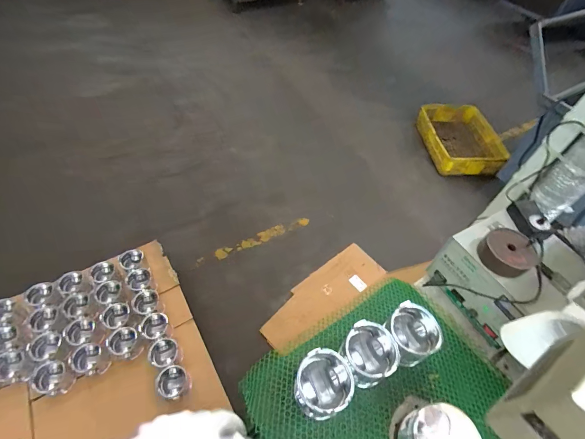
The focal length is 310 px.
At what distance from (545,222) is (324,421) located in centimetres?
57.4

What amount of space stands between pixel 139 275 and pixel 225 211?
80.4 cm

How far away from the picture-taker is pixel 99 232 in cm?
160.5

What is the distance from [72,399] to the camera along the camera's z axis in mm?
1024

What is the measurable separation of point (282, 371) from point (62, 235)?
1.553 metres

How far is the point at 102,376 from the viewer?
1.076m

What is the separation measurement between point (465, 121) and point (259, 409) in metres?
2.586

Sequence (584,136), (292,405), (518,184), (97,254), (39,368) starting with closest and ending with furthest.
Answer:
(292,405), (584,136), (518,184), (39,368), (97,254)

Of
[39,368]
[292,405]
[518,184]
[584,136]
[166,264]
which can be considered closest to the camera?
[292,405]

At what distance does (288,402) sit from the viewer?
0.538m

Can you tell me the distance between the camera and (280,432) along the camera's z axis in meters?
0.515

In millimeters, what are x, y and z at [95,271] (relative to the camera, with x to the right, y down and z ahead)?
(-761, 202, 1200)

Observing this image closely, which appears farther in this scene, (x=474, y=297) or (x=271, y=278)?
(x=271, y=278)

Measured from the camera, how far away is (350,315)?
0.658 metres

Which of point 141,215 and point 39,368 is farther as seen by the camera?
point 141,215

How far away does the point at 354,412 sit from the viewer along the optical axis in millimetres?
541

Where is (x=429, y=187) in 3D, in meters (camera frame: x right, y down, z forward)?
(1.016, -0.240, 2.299)

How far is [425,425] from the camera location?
1.465 feet

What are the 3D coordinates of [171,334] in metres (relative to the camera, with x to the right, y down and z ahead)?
(-0.442, 0.419, 1.134)

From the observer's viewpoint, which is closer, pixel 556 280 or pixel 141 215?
pixel 556 280

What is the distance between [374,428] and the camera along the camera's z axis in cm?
52.6

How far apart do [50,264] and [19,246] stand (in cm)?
17.6

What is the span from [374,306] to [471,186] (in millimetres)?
1873
